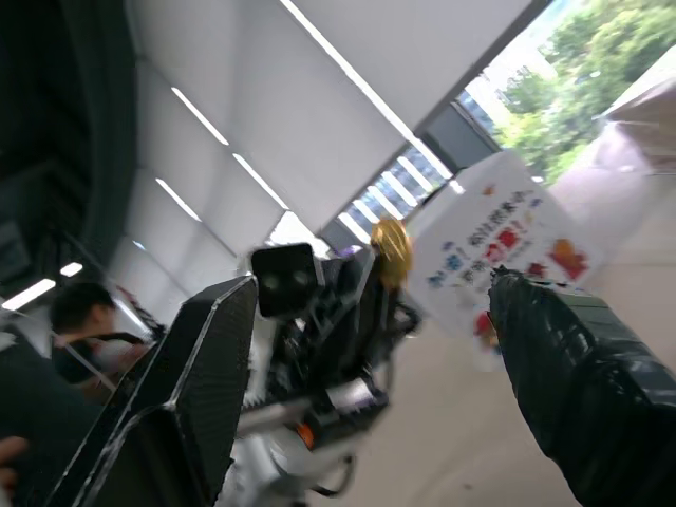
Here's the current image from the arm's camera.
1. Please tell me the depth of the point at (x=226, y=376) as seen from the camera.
7.8 centimetres
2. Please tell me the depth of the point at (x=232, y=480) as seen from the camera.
24.2 centimetres
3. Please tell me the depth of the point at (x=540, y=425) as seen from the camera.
7.8 centimetres
